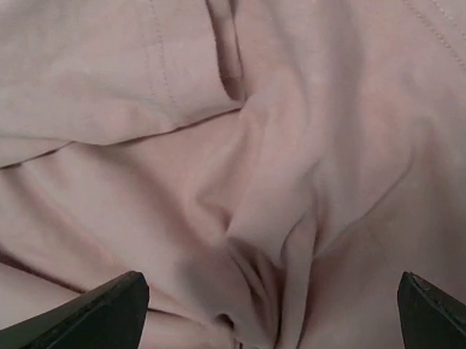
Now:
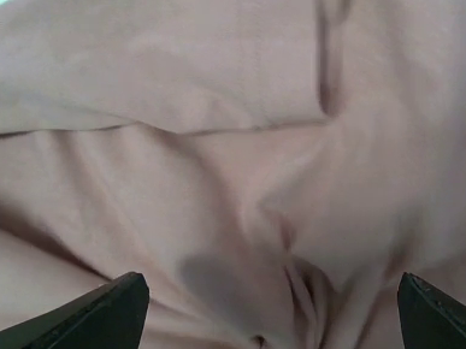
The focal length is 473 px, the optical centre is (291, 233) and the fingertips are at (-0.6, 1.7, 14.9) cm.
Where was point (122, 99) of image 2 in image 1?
[48, 123]
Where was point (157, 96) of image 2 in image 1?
[79, 115]
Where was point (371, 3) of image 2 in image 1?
out of view
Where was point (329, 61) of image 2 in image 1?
[228, 53]
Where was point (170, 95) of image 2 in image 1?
[91, 111]
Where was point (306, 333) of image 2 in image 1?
[265, 316]
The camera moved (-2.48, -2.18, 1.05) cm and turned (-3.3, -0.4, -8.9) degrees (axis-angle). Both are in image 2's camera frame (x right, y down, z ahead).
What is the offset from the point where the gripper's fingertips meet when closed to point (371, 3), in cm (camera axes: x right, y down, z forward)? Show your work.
In image 1: out of view, so can't triangulate
Depth by eye ≈ 15.6 cm
Right of the camera = (x - centre x) × depth / focal length = (371 - 291) × 15.6 / 473 = 2.6 cm
Down from the camera = (y - centre y) × depth / focal length = (3 - 233) × 15.6 / 473 = -7.6 cm
Offset = (right, down, depth) - fingertips = (2.6, -7.6, 15.6) - (-0.6, 1.7, 14.9) = (3.2, -9.3, 0.7) cm
Would closing now pinch that exact spot? no
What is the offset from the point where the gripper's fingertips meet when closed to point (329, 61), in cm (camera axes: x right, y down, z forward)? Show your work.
In image 1: (228, 53)
Lens distortion: small
With the camera's turn undone = (228, 53) rotated by (3.3, 0.4, 8.9) degrees = (261, 14)
Disparity in x = 261 - 329 = -68 px
Pixels from centre = 261 - 291 = -30 px
Depth = (focal length × move right - pixels from centre × move ahead) / disparity = (473 × (-2.48) - (-30) × 1.05) / (-68) = (-1173.04 - (-31.5)) / (-68) = -1141.54 / (-68) = 16.8 cm
Right of the camera = (x - centre x) × depth / focal length = (329 - 291) × 16.8 / 473 = 1.3 cm
Down from the camera = (y - centre y) × depth / focal length = (61 - 233) × 16.8 / 473 = -6.1 cm
Offset = (right, down, depth) - fingertips = (1.3, -6.1, 16.8) - (-0.6, 1.7, 14.9) = (1.9, -7.8, 1.9) cm
Would closing now pinch that exact spot? no
